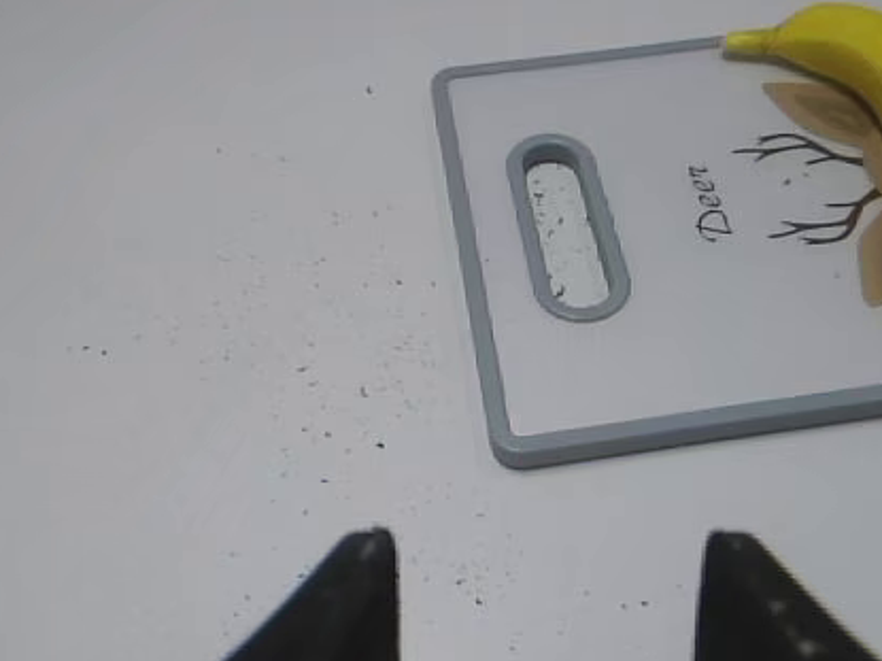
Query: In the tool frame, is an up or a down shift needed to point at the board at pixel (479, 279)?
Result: Down.
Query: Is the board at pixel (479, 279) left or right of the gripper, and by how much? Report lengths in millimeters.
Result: Left 24 mm.
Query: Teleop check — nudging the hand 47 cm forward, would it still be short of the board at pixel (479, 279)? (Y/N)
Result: N.
